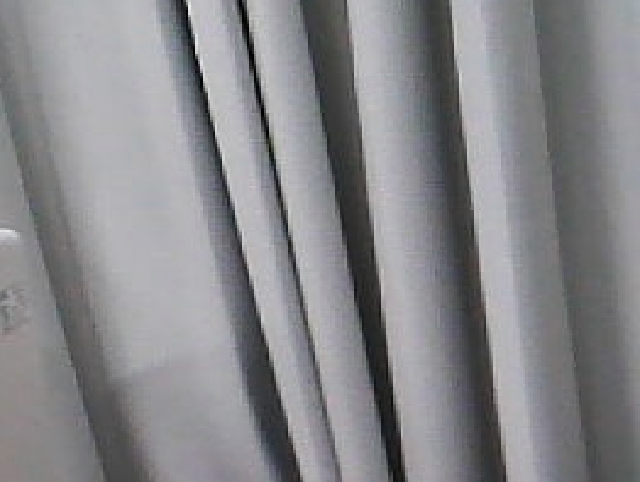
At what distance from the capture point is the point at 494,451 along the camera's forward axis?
2.382 ft

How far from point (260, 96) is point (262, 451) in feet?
0.705

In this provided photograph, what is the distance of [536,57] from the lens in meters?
0.707

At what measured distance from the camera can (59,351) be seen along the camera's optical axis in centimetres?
72.5

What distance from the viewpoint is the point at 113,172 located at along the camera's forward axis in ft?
2.392

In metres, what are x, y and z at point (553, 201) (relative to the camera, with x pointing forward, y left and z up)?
(0.715, -0.137, 0.023)

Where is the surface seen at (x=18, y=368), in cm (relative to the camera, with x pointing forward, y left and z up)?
(54.6, 14.0, -5.9)

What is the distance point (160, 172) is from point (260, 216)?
69 millimetres

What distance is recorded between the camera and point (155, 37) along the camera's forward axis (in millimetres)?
717

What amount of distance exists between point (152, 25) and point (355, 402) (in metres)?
0.255

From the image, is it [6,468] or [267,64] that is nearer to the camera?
[6,468]

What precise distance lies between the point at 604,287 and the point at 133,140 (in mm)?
296

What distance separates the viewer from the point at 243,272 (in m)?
0.727

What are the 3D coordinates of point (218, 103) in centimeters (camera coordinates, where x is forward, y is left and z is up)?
(71.2, 6.0, 8.1)

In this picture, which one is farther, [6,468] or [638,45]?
[638,45]

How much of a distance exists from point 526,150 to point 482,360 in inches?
5.03

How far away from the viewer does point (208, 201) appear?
0.722 m

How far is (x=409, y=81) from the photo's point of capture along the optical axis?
2.319 ft

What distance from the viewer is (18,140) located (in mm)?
729

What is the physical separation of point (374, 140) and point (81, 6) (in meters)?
0.197
